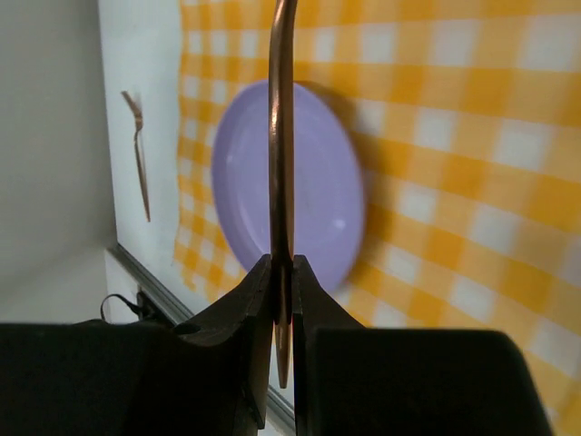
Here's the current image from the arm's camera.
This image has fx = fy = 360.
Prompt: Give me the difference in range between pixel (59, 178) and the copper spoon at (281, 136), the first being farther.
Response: About 60.5 centimetres.

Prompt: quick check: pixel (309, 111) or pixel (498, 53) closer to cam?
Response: Pixel (498, 53).

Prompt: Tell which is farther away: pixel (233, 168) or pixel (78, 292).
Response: Pixel (78, 292).

